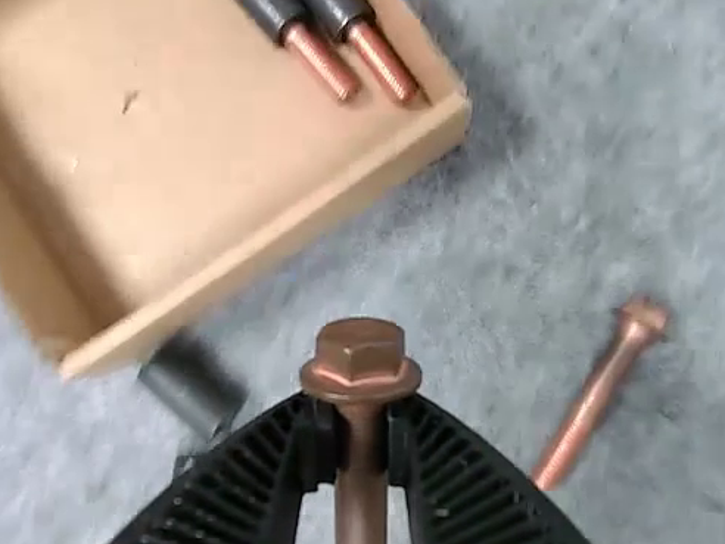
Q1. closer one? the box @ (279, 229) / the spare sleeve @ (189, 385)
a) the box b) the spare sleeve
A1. a)

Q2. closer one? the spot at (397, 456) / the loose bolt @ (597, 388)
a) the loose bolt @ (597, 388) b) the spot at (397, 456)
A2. b)

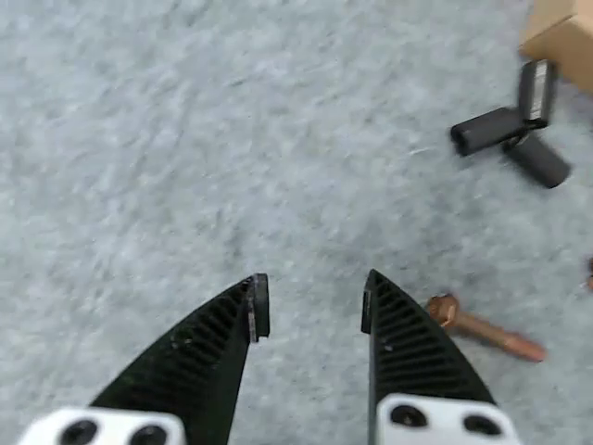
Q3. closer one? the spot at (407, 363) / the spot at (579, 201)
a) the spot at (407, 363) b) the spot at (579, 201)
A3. a)

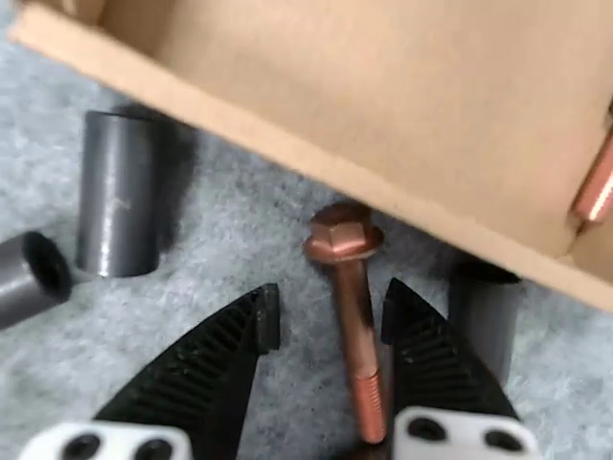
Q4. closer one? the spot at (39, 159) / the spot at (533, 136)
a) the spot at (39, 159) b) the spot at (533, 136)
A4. a)

